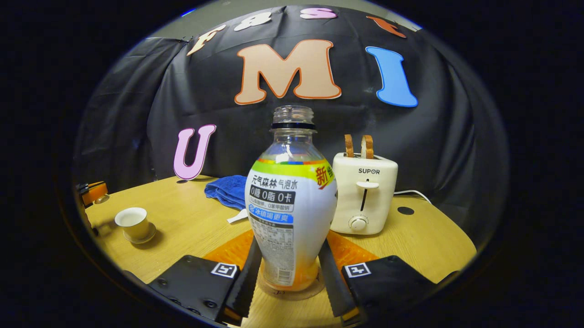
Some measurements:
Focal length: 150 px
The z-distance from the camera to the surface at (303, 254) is 8.0 centimetres.
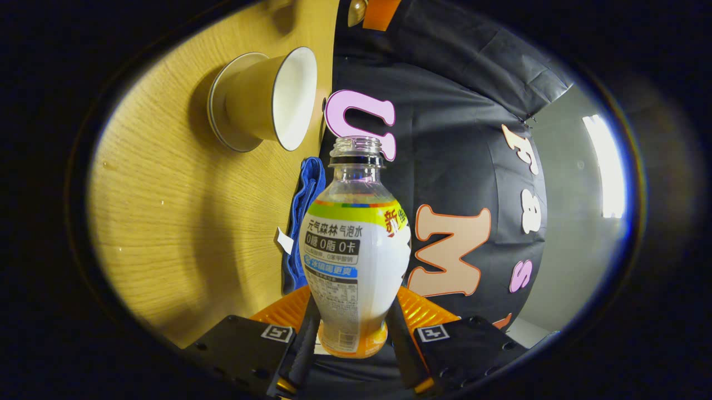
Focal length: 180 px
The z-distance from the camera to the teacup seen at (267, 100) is 6.6 centimetres.
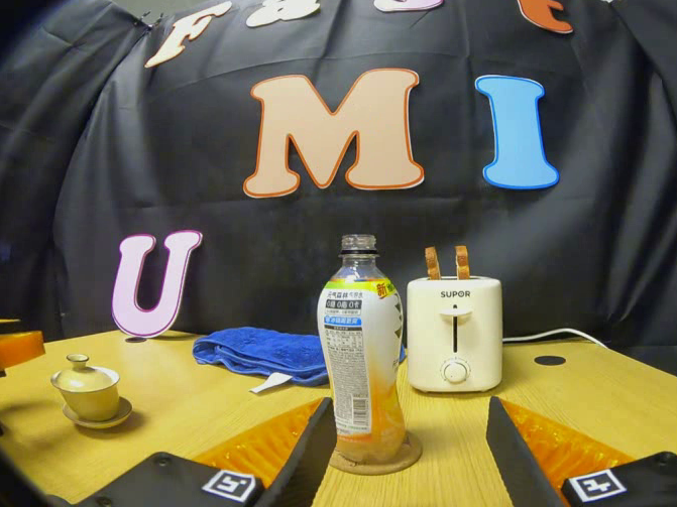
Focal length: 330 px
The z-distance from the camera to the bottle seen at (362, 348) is 20.8 centimetres.
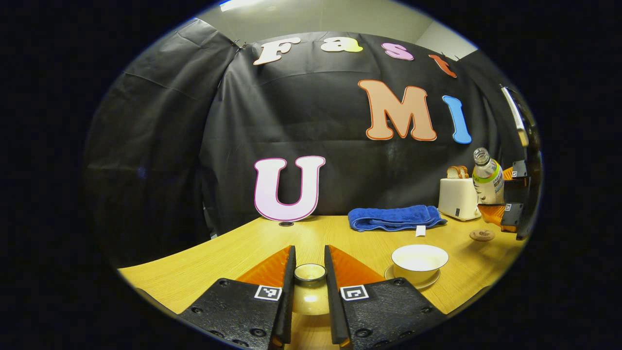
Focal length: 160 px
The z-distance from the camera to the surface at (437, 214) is 38.3 centimetres.
